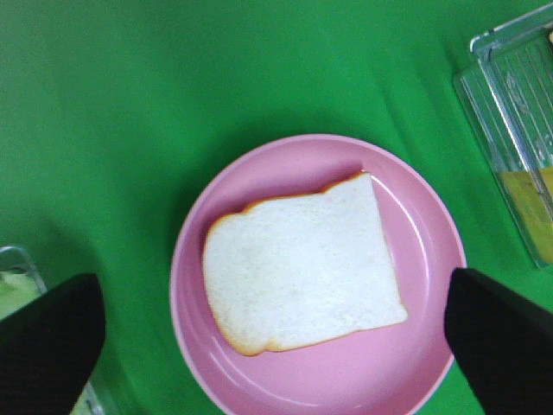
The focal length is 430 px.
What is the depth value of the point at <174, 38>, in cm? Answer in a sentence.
Looking through the camera, the point at <174, 38> is about 30.7 cm away.
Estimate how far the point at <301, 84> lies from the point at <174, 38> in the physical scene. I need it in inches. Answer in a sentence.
The Euclidean distance from the point at <174, 38> to the point at <301, 84> measures 3.8 in.
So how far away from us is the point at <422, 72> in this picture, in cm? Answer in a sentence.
From the lens, the point at <422, 72> is about 34.4 cm away.
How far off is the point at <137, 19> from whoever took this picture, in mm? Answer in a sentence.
The distance from the camera to the point at <137, 19> is 302 mm.
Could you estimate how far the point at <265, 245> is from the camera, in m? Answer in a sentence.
Along the camera's viewing axis, the point at <265, 245> is 0.287 m out.
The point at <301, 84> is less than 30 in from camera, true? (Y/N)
Y
